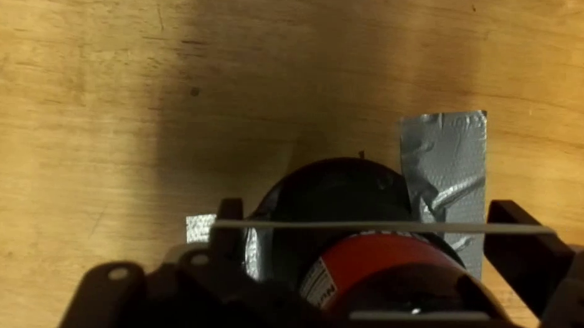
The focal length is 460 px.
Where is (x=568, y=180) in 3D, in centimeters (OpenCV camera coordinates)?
(15.6, 0.9, 26.3)

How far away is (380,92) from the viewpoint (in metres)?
0.237

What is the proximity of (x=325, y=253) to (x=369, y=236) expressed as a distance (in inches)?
0.68

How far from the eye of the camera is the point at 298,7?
0.726 feet

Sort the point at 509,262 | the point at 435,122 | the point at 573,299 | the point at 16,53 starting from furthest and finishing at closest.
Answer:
the point at 435,122
the point at 16,53
the point at 509,262
the point at 573,299

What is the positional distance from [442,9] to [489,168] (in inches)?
3.55

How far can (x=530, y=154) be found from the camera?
10.09 inches

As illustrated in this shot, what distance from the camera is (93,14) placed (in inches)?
8.25

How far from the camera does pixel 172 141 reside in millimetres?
228

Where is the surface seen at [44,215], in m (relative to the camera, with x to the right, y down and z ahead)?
(-0.125, 0.026, 0.228)

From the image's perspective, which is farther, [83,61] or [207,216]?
[207,216]

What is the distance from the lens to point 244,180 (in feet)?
0.781

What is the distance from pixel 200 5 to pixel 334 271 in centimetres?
13.9

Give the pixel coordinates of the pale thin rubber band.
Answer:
[327, 225]

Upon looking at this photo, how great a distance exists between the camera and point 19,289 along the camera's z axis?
0.767 ft

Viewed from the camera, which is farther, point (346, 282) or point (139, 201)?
point (139, 201)

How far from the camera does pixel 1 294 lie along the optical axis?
233mm

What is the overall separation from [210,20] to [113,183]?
0.311ft
